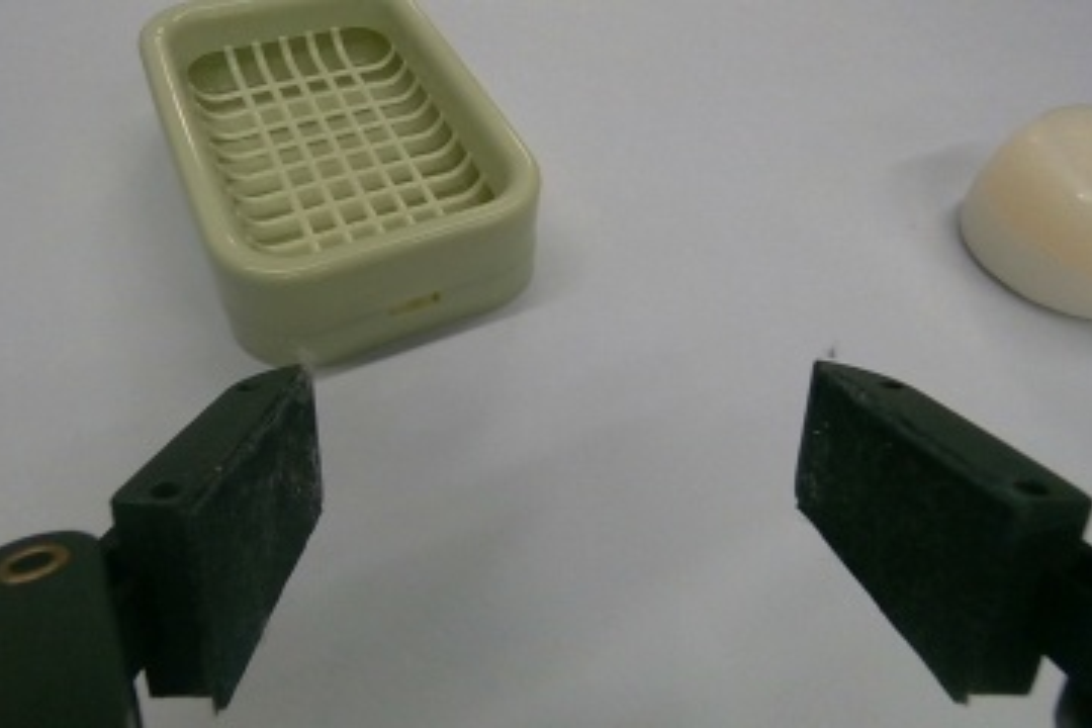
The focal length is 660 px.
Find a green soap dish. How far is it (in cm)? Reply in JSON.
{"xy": [344, 162], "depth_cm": 19.0}
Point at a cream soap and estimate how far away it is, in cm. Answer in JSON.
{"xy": [1060, 213], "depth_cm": 18.2}
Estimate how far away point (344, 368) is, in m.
0.17
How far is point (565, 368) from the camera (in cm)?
17.5
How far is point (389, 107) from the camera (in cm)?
20.9
